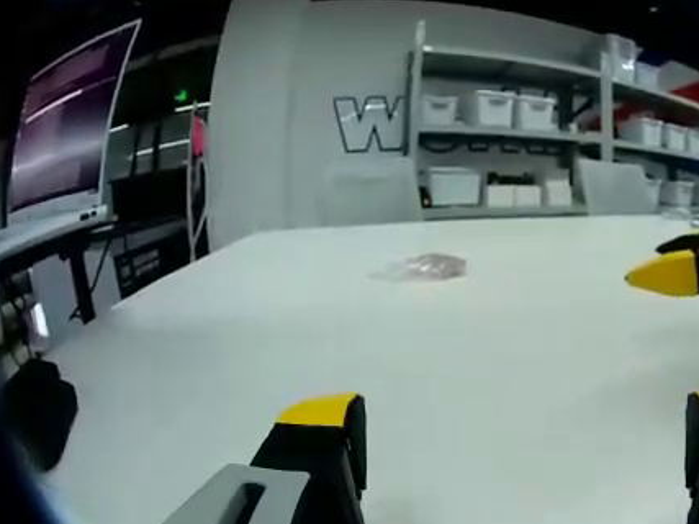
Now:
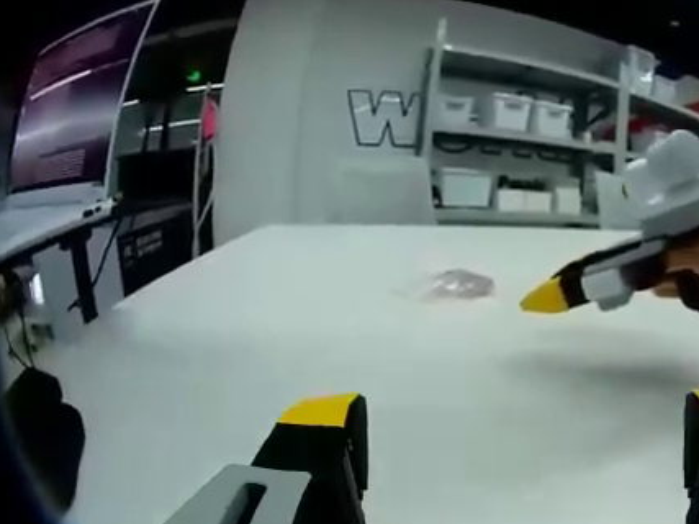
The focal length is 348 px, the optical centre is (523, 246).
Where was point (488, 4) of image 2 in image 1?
[466, 3]
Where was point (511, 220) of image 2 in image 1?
[500, 214]
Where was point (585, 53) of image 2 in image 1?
[565, 45]
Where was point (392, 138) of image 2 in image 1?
[379, 143]
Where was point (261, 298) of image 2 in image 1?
[246, 291]
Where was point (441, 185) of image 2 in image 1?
[429, 186]
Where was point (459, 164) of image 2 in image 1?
[446, 163]
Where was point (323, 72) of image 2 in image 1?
[307, 83]
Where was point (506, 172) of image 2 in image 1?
[494, 169]
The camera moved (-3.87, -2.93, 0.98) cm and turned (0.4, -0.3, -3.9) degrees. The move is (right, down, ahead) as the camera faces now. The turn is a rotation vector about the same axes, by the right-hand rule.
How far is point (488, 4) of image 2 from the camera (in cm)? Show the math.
Match in image 1: (466, 3)
Lens distortion: too large to triangulate
Estimated depth ≈ 269.5 cm
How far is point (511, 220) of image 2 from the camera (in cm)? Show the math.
Match in image 1: (500, 214)
Lens distortion: small
With the camera's turn undone = (500, 214) rotated by (-0.4, 0.3, 3.9) degrees = (504, 215)
Shift in x = 504 − 511 = -7 px, too small to triangulate
Estimated depth ≈ 266.7 cm
